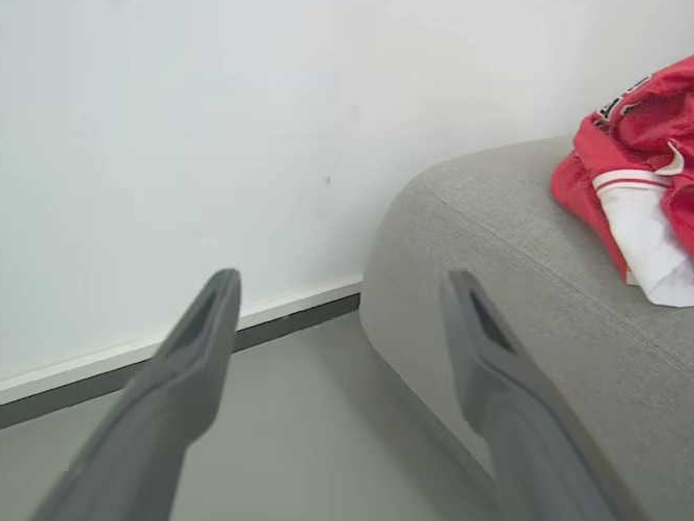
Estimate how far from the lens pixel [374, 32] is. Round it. roughly 58 centimetres
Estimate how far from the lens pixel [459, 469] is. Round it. roughly 61 centimetres
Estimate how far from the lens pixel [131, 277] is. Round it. roughly 57 centimetres
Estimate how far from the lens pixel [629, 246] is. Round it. roughly 39 centimetres
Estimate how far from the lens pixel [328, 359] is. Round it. roughly 73 centimetres
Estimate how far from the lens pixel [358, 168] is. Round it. roughly 68 centimetres
